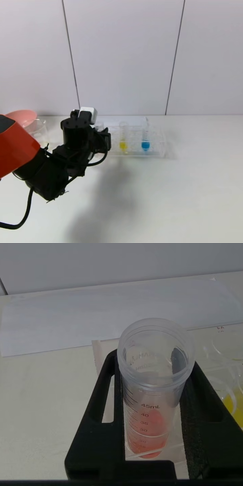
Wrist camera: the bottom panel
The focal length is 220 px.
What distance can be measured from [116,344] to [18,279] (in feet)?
0.544

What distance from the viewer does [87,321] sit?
271 millimetres

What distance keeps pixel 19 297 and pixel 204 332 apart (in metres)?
0.252

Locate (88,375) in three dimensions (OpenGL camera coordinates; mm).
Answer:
(-33, -12, -227)

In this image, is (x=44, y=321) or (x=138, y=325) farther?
(x=44, y=321)

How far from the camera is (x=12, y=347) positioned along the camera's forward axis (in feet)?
0.814

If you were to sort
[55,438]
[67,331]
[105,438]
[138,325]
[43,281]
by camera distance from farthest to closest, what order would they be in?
[43,281] → [67,331] → [55,438] → [138,325] → [105,438]

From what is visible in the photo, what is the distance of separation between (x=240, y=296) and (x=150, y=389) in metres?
0.294

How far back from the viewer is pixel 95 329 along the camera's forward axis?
10.38 inches

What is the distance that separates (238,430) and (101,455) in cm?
4.6

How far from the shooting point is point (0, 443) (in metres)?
0.185

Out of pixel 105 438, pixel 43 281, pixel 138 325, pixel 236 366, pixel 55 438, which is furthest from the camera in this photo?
pixel 43 281

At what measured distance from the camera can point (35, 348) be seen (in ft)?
0.808

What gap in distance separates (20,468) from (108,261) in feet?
0.862

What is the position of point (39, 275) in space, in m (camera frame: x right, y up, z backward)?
(-0.109, 0.120, -0.296)

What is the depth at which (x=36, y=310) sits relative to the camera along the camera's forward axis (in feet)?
0.927

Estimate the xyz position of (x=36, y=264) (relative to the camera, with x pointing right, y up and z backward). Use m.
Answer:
(-0.109, 0.129, -0.283)

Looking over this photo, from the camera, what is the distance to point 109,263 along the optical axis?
30.0cm

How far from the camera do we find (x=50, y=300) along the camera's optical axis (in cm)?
29.4

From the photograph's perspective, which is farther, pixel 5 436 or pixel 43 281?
pixel 43 281

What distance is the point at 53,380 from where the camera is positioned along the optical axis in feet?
0.732

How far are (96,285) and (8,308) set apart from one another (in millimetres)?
124
